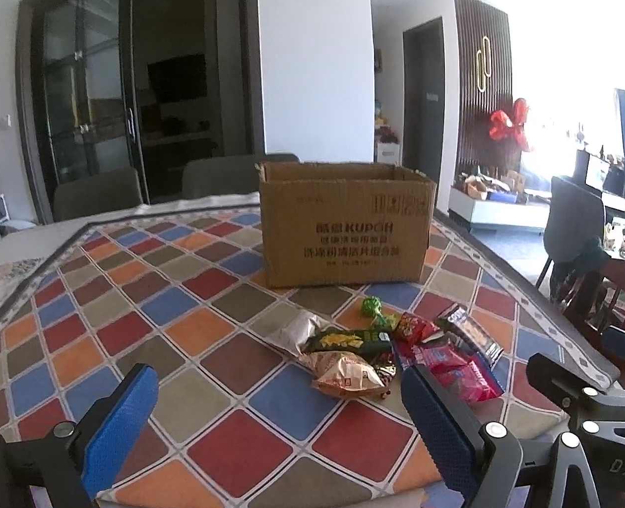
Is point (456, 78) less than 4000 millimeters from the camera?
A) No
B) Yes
B)

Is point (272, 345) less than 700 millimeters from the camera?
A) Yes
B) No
A)

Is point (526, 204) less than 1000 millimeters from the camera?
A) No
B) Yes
A)

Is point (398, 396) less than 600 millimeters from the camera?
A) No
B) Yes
B)

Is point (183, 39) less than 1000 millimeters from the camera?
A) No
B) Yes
A)

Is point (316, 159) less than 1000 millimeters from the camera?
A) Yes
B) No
B)

